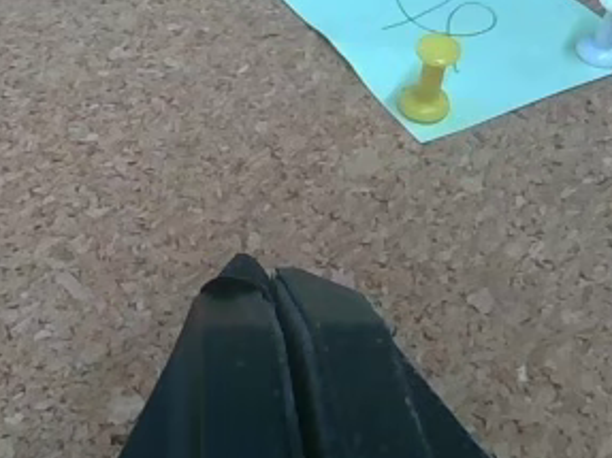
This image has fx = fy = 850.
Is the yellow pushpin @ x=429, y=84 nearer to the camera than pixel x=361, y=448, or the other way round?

Of the yellow pushpin @ x=429, y=84 and pixel x=361, y=448, the one nearer the lens is pixel x=361, y=448.

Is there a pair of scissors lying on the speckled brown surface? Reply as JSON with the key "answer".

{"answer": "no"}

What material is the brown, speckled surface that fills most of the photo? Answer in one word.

Cork

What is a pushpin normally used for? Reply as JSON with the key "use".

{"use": "fastening paper to a board"}

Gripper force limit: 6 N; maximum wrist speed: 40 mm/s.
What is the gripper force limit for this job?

The gripper force limit is 6 N.

